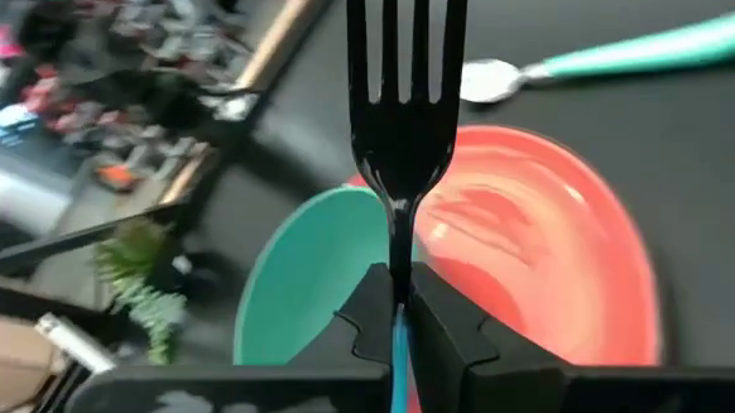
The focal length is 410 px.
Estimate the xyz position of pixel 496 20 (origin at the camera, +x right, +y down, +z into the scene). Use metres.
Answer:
(0.114, -0.165, 0.365)

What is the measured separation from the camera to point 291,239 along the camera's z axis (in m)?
0.297

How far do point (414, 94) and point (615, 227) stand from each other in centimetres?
15.6

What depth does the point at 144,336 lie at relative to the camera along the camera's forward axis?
0.569 meters

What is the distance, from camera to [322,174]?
0.445 meters

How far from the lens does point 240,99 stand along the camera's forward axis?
657mm

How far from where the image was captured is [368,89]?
10.2 centimetres

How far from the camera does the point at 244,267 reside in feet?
1.545

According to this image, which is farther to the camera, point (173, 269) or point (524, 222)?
point (173, 269)

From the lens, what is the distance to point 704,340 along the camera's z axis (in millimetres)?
182

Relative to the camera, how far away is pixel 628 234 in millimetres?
196

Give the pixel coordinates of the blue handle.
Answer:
(397, 329)

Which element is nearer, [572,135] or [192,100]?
[572,135]

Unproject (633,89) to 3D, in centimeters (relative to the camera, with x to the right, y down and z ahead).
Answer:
(16.4, -7.2, 25.4)

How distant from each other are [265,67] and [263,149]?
18.9 centimetres

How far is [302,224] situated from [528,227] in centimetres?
15.1

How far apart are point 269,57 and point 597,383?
72.4cm

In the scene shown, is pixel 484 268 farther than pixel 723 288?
Yes
